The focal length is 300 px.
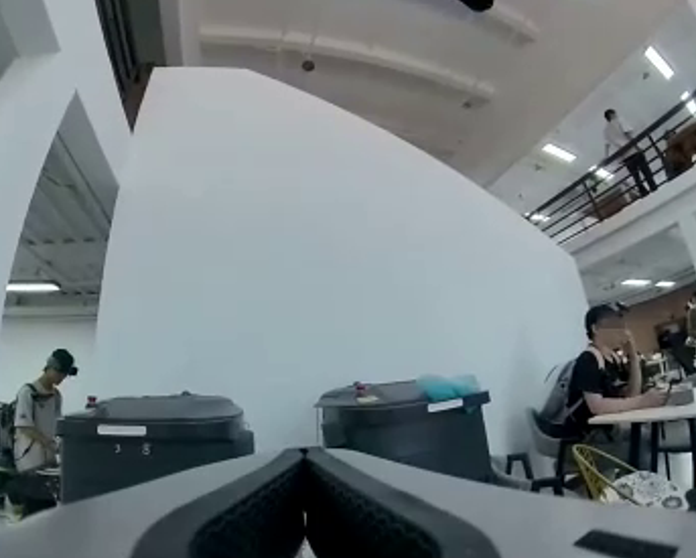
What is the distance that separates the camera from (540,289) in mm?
2602

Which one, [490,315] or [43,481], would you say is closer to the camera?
[43,481]

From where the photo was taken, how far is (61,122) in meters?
1.04

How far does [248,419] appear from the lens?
4.653 feet

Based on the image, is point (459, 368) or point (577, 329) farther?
point (577, 329)

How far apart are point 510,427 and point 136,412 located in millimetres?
2336

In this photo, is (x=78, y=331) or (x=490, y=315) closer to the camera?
(x=490, y=315)

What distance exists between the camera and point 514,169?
6.55 metres

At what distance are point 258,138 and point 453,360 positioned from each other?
2.05 meters

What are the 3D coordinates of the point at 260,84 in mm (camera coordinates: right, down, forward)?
(-689, -1663, 2299)

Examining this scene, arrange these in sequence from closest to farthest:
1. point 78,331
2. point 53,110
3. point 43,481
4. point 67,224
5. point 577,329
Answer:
point 53,110 < point 43,481 < point 67,224 < point 577,329 < point 78,331

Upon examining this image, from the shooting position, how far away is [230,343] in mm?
1518

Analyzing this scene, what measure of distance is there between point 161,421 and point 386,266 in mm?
1634

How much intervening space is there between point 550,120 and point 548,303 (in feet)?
15.62

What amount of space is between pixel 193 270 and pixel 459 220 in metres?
2.02

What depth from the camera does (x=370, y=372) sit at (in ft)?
5.74

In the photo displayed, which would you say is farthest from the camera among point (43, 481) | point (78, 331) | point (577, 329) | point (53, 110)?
point (78, 331)

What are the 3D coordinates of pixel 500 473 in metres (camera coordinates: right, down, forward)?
(0.639, 0.771, 1.068)

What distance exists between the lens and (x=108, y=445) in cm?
57.3

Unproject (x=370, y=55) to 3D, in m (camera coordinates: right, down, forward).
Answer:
(0.497, -3.987, 4.905)

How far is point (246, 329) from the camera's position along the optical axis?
5.167ft

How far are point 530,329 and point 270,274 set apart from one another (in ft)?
6.95

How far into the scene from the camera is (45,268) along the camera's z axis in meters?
2.28
